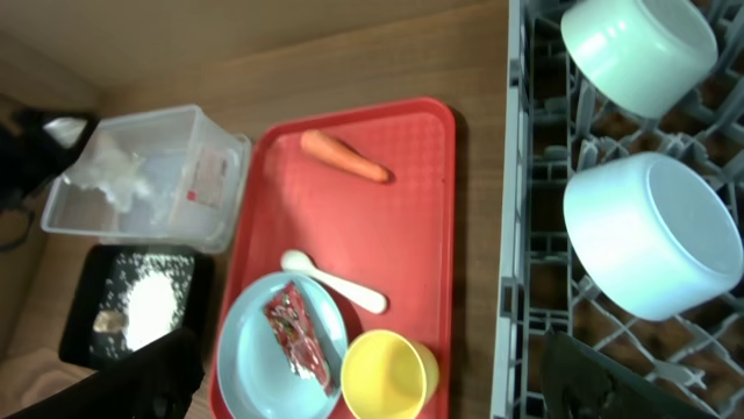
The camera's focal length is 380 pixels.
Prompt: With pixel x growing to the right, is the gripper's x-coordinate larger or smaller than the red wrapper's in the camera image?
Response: larger

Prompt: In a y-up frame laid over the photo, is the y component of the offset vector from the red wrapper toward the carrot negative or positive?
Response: positive

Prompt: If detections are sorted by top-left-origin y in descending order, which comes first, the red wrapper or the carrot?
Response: the red wrapper

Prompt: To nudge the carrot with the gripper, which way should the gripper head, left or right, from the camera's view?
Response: left

